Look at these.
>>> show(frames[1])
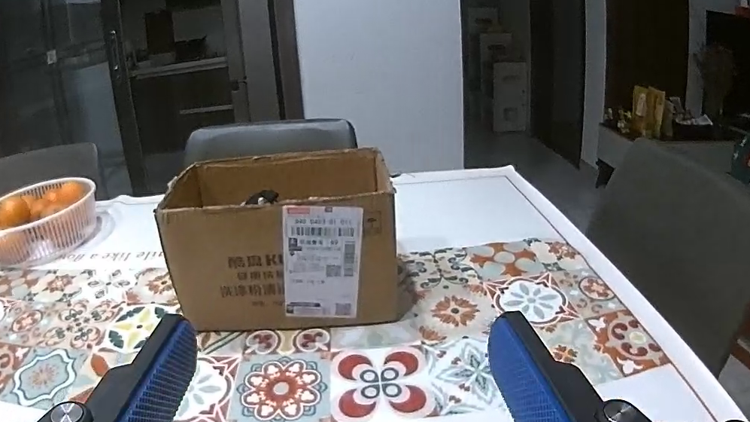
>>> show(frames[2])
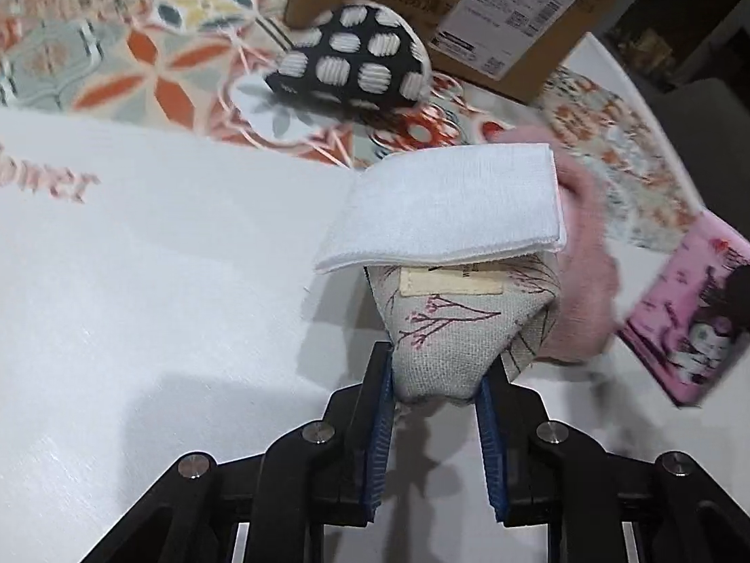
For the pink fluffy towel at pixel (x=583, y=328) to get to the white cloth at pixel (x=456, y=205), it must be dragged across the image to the left.
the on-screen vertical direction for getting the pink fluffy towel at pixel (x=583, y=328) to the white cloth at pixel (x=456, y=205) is up
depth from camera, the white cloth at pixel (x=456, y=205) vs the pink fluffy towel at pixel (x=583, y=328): closer
